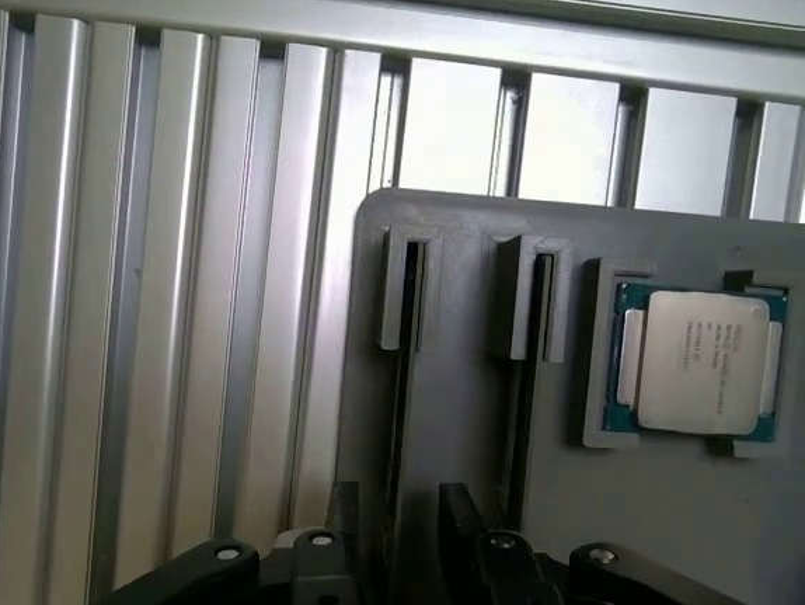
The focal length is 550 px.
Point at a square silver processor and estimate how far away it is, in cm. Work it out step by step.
Position in the image: (703, 338)
Edge pixels: (696, 432), (710, 294)
Apparent size = sqrt((710 - 696)^2 + (432 - 294)^2) = 139 px
Physical size: about 4.2 cm
Distance from the camera = focal length * physical size / apparent size = 550 * 4.2 / 139 = 16.6 cm
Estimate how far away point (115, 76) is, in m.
0.178
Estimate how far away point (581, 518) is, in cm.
17.9
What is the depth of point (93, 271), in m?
0.181
